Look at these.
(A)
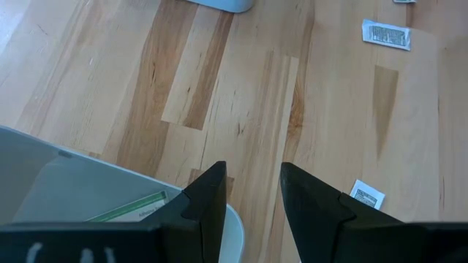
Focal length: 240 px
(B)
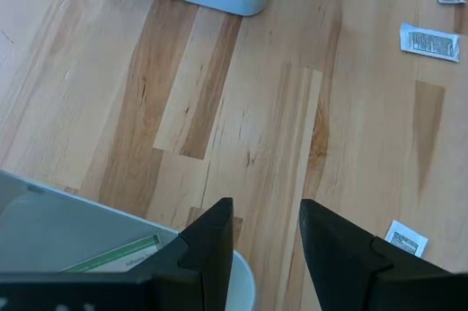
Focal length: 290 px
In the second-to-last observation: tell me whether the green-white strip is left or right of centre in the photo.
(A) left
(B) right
A
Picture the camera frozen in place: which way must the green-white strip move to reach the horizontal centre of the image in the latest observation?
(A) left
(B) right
B
